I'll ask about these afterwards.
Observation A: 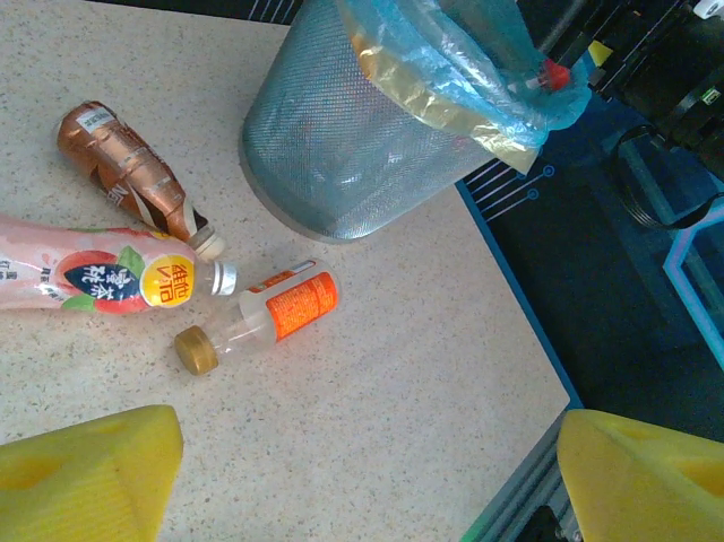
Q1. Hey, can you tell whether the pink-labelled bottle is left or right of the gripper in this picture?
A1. Left.

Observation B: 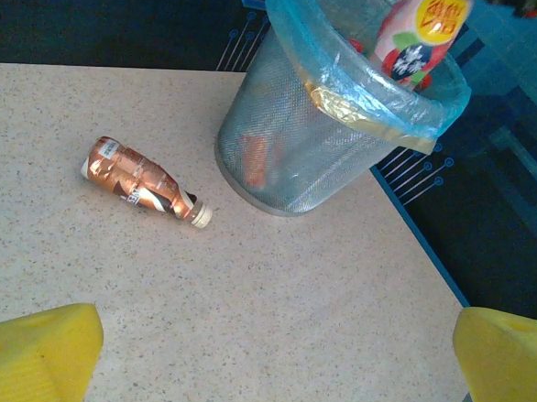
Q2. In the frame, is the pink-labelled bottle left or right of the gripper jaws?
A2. Right.

